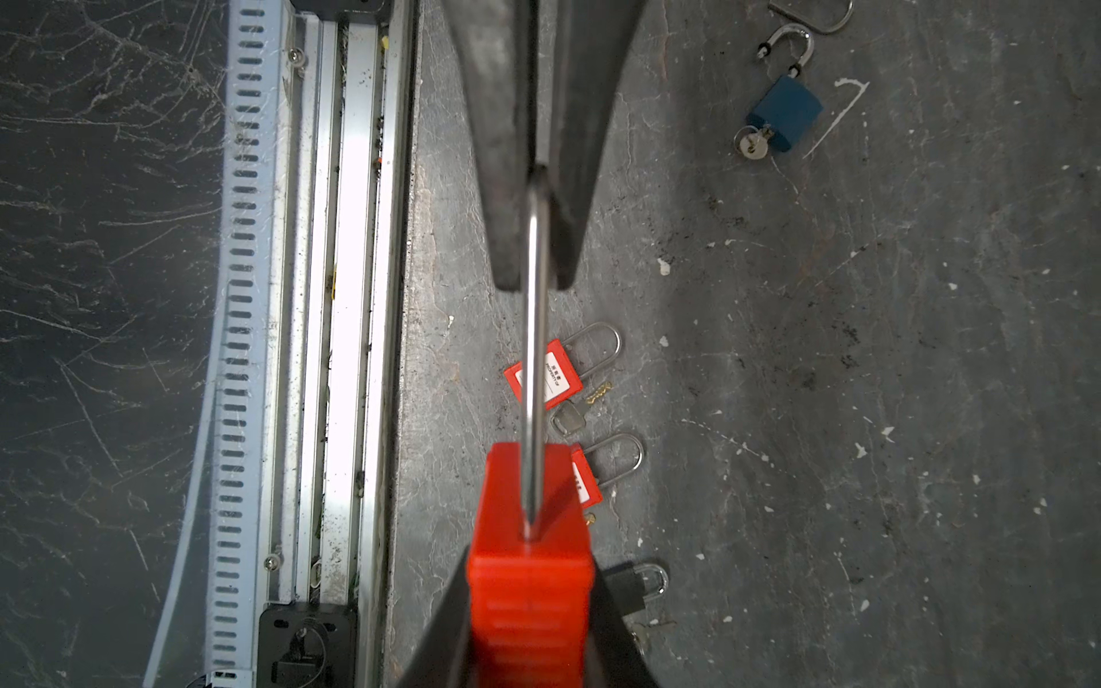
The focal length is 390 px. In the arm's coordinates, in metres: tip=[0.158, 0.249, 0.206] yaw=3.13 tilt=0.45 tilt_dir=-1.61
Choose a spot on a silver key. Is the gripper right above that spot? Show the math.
Silver key: pixel (569, 420)
Where the gripper would land: (522, 565)
Error right in the image ≈ 0.038 m
Error up in the image ≈ -0.007 m, after correcting for the viewing angle (in raw pixels, the point is above the landing spot)
Image right, in the arm's axes = (cos(yaw), sin(yaw)) = (cos(3.13), sin(3.13)) = (-1.000, 0.012)
Image up, in the arm's axes = (-sin(yaw), cos(yaw)) = (-0.012, -1.000)
Move = error right × image right + error up × image up = 0.038 × (-1.000, 0.012) + (-0.007) × (-0.012, -1.000) = (-0.038, 0.007) m
New position = tip + move = (0.158, 0.249) + (-0.038, 0.007) = (0.120, 0.256) m
Distance to move = √((-0.038)² + 0.007²) = 0.039 m
Lined up (within 0.02 m)? 0.039 ≥ 0.02, so no
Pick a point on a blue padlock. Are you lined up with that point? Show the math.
Blue padlock: pixel (783, 116)
Where the gripper would land: (522, 565)
Error right in the image ≈ 0.187 m
Error up in the image ≈ 0.198 m
Image right, in the arm's axes = (cos(yaw), sin(yaw)) = (cos(3.13), sin(3.13)) = (-1.000, 0.012)
Image up, in the arm's axes = (-sin(yaw), cos(yaw)) = (-0.012, -1.000)
Move = error right × image right + error up × image up = 0.187 × (-1.000, 0.012) + 0.198 × (-0.012, -1.000) = (-0.189, -0.196) m
New position = tip + move = (0.158, 0.249) + (-0.189, -0.196) = (-0.031, 0.053) m
Distance to move = √((-0.189)² + (-0.196)²) = 0.272 m
Lined up (within 0.02 m)? 0.272 ≥ 0.02, so no
